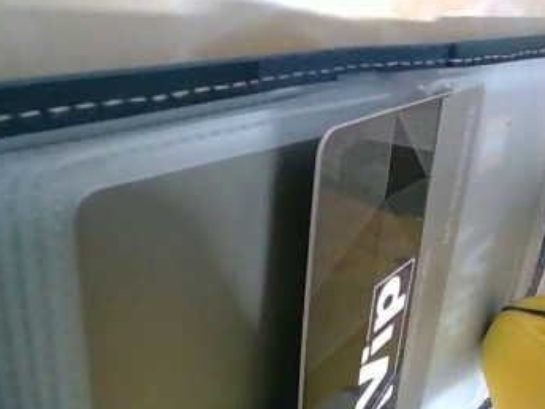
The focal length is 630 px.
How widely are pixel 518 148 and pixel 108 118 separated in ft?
0.307

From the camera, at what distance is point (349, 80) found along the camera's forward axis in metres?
0.095

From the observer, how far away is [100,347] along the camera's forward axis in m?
0.072

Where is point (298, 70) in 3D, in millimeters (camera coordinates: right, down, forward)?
(4, -19, 89)

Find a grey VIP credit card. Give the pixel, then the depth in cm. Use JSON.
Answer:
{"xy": [373, 268], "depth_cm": 9.9}

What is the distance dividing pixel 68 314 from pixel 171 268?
0.045 ft

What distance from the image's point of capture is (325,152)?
0.273 ft

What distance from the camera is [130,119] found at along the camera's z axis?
0.071 metres

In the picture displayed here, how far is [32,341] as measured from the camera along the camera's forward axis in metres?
0.066

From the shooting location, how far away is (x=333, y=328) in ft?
0.310

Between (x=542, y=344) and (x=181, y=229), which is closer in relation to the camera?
(x=181, y=229)

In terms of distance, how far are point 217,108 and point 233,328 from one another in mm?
31

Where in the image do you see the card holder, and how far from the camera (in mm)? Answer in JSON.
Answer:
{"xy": [119, 102], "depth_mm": 70}

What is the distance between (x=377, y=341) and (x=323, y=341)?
0.018m

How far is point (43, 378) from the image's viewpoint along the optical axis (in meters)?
0.067

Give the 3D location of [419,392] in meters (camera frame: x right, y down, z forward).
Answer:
(0.031, 0.040, 0.129)

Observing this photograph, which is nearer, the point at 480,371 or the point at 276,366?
the point at 276,366

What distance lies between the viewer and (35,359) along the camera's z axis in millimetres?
67

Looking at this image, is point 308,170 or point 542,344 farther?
point 542,344
